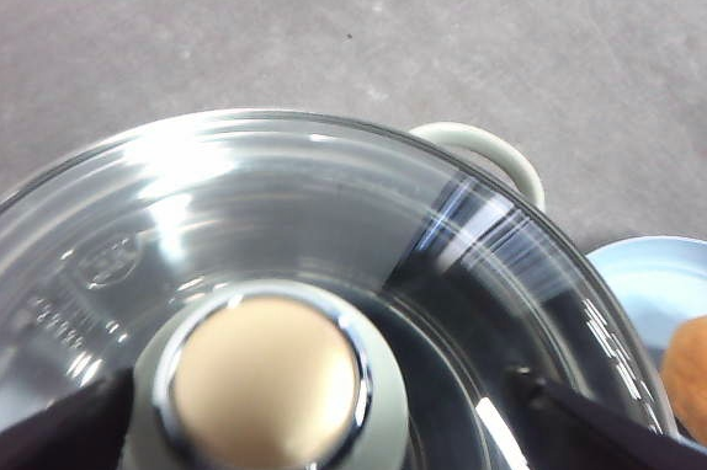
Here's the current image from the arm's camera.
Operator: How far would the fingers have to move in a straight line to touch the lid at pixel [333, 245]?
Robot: Around 11 centimeters
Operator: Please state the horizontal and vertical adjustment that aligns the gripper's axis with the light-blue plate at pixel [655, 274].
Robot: Right 20 centimeters, down 5 centimeters
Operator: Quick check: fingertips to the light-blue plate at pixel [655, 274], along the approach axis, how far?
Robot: Around 21 centimeters
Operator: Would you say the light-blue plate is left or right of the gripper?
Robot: Right
